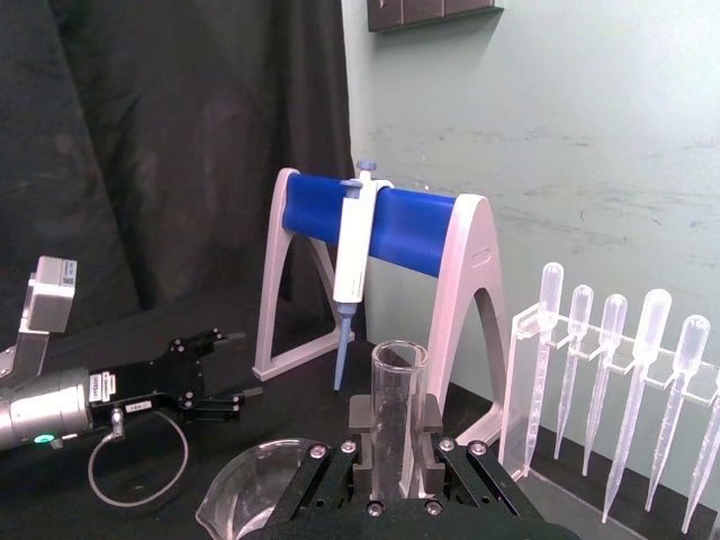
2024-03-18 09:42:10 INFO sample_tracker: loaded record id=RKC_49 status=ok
At what distance from the camera does the spot at pixel [412, 320] appear?
1.02 metres
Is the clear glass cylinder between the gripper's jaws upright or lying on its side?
The glass cylinder is upright.
0.3 metres — is the test tube at [398, 410] closer than that to the camera? True or false?
true
distance camera the spot at pixel [395, 207]
0.42 metres
Depth to the spot at pixel [165, 71], please.
0.73 metres
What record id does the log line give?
RKC_49
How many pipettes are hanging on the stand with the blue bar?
Just one
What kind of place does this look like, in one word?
Laboratory
